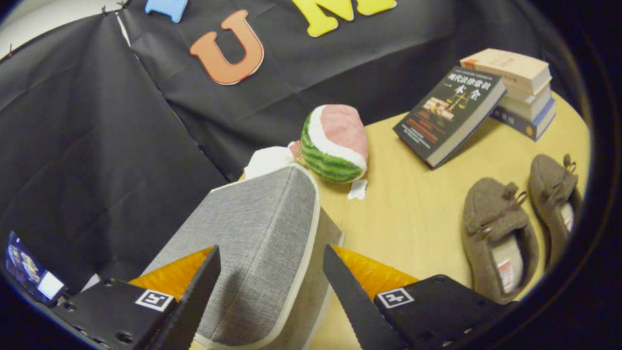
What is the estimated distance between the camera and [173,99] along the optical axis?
78.0 cm

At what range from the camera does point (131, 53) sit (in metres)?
0.59

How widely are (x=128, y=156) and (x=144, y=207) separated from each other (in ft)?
0.87

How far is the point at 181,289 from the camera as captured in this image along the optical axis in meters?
0.08

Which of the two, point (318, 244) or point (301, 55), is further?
point (301, 55)

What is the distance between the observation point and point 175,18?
529 millimetres

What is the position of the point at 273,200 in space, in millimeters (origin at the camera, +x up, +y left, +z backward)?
(-31, 39, -223)

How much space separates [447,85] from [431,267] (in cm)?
44.9

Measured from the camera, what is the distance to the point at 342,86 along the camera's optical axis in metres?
0.67

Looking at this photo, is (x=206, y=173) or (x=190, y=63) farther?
(x=206, y=173)

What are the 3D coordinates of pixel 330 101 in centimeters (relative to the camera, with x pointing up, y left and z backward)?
(29.7, -7.7, -71.7)

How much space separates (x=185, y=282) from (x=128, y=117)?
3.191 ft

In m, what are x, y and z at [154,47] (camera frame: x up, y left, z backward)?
(0.678, 0.713, -0.607)

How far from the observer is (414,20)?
17.79 inches

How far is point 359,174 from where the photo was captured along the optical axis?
41.3cm

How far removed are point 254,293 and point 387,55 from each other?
761 mm

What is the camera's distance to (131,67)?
608mm

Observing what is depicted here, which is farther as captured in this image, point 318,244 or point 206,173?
point 206,173

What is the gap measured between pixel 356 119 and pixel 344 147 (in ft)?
0.41

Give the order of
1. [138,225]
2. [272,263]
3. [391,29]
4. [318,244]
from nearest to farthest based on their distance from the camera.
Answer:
1. [272,263]
2. [318,244]
3. [391,29]
4. [138,225]

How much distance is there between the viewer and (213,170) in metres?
0.98

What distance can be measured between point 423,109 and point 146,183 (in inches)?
40.93

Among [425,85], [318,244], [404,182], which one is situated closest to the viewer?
[318,244]
